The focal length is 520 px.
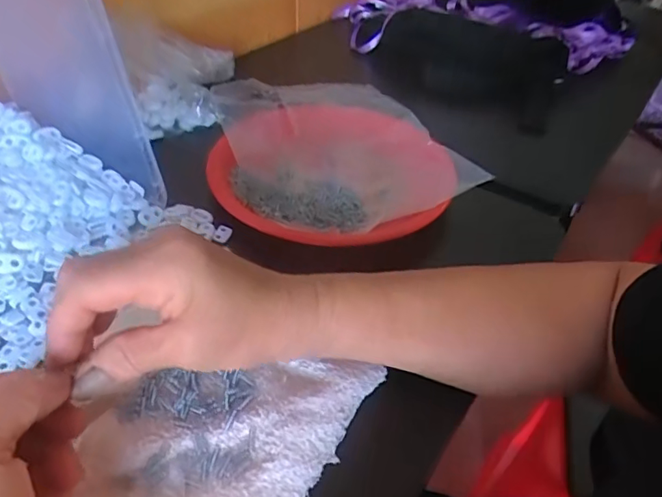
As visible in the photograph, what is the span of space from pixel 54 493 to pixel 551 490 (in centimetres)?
54.7

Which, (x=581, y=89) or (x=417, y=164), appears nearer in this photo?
(x=417, y=164)

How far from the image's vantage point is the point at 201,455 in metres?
0.287

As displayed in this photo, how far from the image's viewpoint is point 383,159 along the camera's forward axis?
0.553m

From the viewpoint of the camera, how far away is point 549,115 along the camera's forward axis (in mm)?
761

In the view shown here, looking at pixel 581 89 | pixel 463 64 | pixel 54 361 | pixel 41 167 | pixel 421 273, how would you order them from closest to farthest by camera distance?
pixel 54 361 < pixel 421 273 < pixel 41 167 < pixel 463 64 < pixel 581 89

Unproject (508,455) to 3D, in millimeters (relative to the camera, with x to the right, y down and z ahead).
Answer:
(218, 253, 636)

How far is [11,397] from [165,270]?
0.258 feet

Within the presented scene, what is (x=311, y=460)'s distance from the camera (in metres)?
0.289

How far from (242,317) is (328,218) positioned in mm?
225

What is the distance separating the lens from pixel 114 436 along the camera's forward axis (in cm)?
29.3

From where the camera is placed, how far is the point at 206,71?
59.7 cm

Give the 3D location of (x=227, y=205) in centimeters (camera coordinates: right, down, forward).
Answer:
(-8.9, -3.7, 45.0)

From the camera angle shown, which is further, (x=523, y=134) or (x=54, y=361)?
(x=523, y=134)

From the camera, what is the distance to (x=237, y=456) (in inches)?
11.29

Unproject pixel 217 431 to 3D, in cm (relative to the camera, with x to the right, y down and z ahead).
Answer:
(-6.4, 10.4, 29.4)

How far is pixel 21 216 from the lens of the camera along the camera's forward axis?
1.303 feet

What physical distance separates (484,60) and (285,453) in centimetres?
60.1

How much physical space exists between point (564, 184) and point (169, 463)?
2.744ft

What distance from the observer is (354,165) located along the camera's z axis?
532mm

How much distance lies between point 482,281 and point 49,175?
13.72 inches

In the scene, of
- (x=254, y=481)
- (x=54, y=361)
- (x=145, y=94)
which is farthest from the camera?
(x=145, y=94)

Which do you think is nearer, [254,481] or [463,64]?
[254,481]
